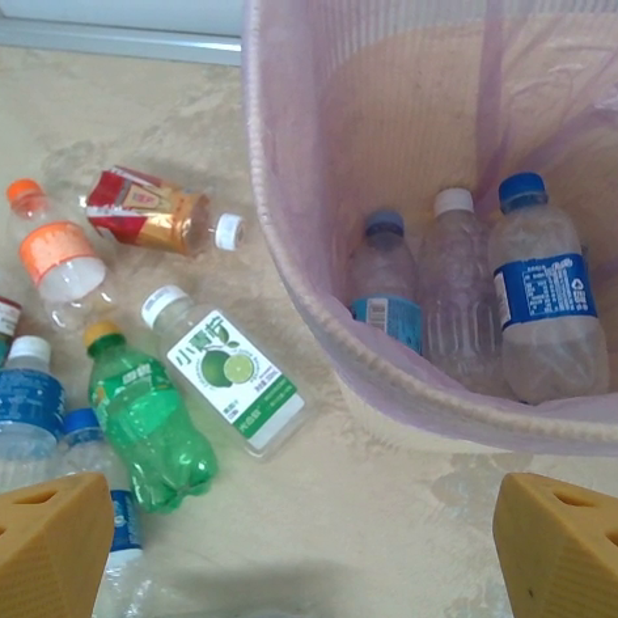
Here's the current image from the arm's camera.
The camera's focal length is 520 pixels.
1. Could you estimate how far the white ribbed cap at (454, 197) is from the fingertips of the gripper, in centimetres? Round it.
36 cm
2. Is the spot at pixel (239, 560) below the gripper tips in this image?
yes
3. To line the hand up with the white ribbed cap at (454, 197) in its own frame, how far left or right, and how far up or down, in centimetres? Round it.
right by 12 cm, down by 3 cm
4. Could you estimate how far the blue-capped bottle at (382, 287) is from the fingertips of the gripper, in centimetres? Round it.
29 cm
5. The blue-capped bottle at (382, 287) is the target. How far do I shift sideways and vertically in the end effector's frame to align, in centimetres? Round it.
right by 6 cm, down by 8 cm
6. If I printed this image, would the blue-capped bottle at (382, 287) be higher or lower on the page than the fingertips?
higher
